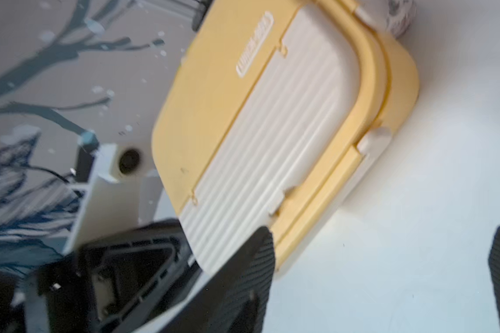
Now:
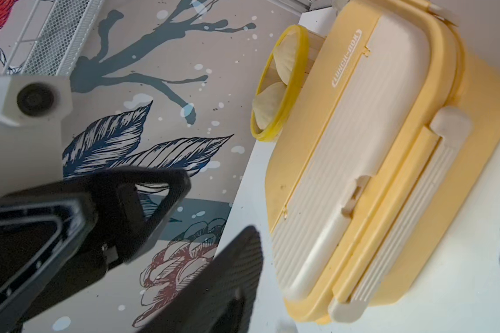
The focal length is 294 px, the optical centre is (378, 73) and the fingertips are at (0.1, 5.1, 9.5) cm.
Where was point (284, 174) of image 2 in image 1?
[184, 157]
